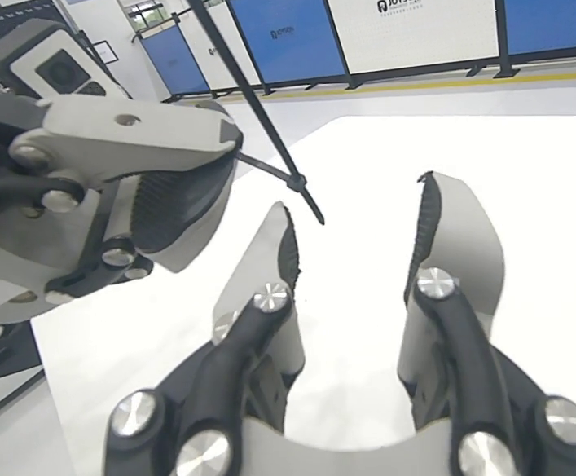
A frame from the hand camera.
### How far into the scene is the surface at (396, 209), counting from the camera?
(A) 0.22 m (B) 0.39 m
B

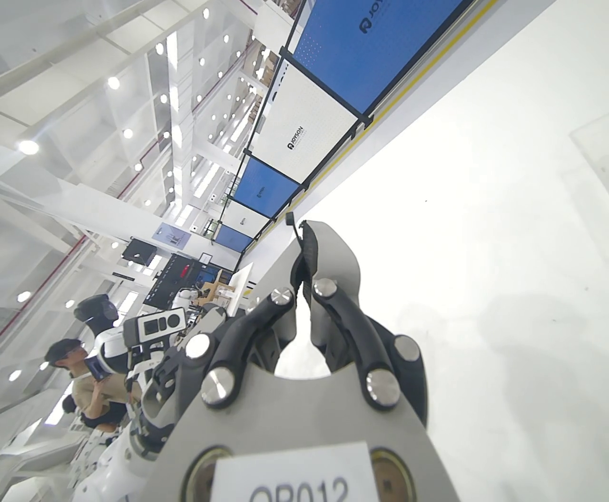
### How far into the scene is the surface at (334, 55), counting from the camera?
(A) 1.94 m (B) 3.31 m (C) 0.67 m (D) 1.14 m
A

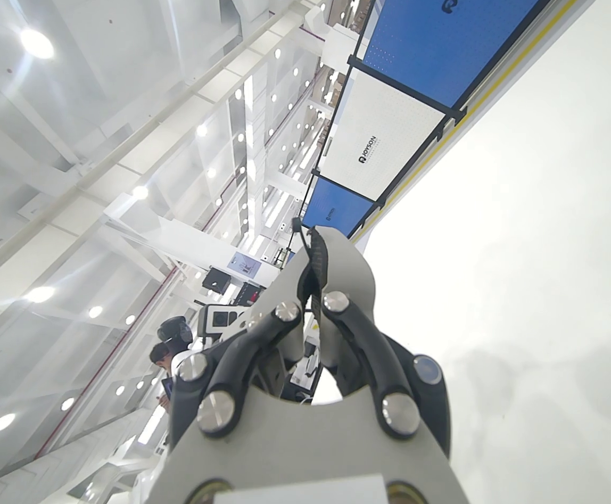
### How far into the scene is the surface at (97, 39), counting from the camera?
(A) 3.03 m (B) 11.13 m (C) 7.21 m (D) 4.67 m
D

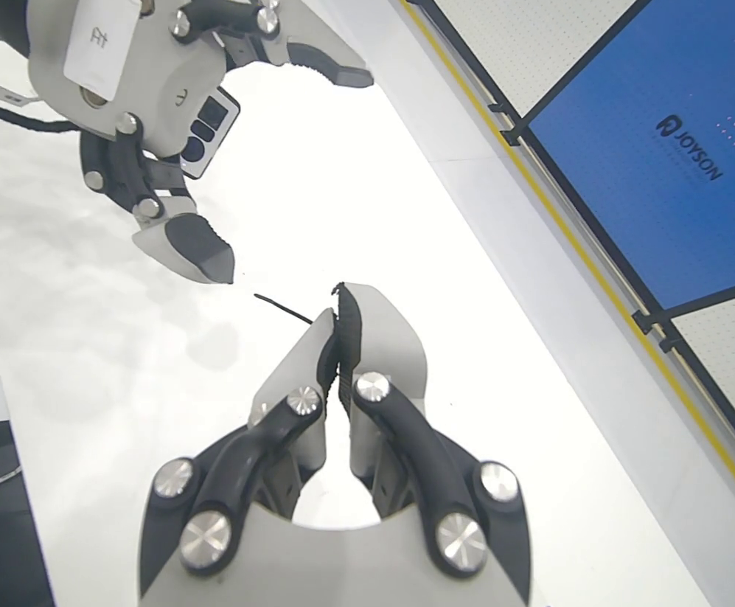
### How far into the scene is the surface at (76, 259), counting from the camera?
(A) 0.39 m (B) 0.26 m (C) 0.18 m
B

